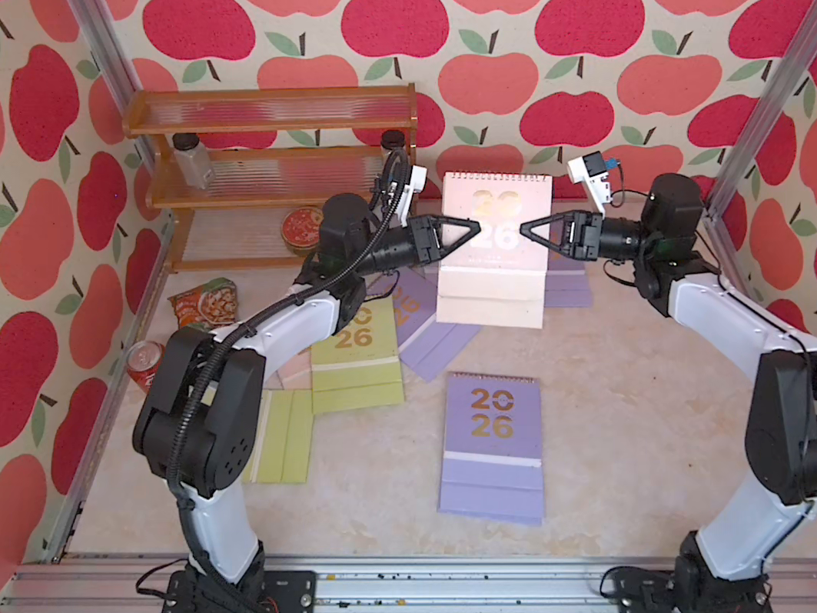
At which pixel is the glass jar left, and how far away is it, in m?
(193, 155), 0.984 m
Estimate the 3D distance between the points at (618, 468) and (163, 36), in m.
1.037
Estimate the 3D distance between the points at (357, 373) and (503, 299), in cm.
31.8
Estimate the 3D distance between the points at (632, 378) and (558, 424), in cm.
16.4
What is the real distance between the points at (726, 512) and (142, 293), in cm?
105.6
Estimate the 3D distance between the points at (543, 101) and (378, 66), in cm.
32.4
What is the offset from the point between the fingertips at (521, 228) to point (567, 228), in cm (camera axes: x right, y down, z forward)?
5.8, 0.0, -2.5
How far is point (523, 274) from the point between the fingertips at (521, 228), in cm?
6.4
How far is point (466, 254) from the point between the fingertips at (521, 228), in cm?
8.7
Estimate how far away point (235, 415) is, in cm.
49.0
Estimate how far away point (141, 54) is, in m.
0.998
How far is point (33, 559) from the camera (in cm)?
81.7
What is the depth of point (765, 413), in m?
0.507
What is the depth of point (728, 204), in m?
1.237
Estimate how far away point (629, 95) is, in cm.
107.8
